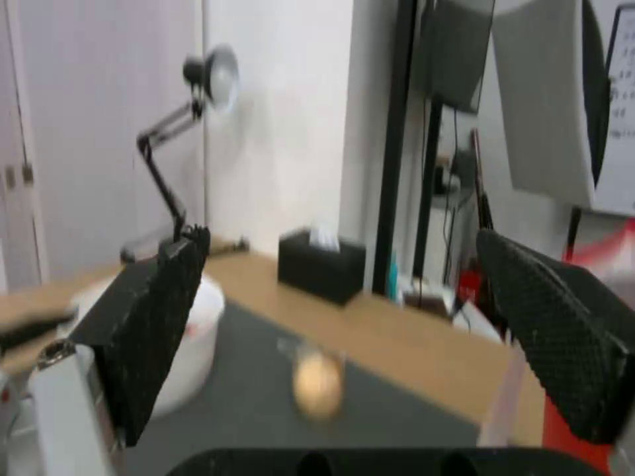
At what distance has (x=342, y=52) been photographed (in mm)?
827

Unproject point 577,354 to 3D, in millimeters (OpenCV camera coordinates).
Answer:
(62, 21, 76)

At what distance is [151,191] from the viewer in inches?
48.85

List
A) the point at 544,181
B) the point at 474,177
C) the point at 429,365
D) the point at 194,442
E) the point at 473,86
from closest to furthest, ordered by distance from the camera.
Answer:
1. the point at 194,442
2. the point at 429,365
3. the point at 473,86
4. the point at 544,181
5. the point at 474,177

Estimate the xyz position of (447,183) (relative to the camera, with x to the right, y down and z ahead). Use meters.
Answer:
(0.816, -0.257, 2.022)

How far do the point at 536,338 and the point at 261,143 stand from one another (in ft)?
3.188

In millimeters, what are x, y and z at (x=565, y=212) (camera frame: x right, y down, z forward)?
(1860, -141, 2394)

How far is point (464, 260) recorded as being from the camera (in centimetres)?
279.1

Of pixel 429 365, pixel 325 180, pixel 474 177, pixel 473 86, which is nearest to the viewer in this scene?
pixel 429 365

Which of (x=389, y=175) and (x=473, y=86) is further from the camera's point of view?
(x=473, y=86)

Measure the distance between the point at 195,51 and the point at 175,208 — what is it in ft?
1.345

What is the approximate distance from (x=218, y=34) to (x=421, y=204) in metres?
0.956

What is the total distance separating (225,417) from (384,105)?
2.774ft

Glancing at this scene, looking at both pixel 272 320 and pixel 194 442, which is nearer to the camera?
pixel 194 442

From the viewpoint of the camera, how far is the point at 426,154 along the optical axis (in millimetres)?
1372

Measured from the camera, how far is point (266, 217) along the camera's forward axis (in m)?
1.028

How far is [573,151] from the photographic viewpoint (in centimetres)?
135.3

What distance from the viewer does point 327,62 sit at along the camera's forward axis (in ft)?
2.797

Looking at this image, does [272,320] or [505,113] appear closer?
[272,320]

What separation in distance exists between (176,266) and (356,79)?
0.845 meters

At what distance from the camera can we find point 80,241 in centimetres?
112.6

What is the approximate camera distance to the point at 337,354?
2.053 feet

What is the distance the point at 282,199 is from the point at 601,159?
1.427m
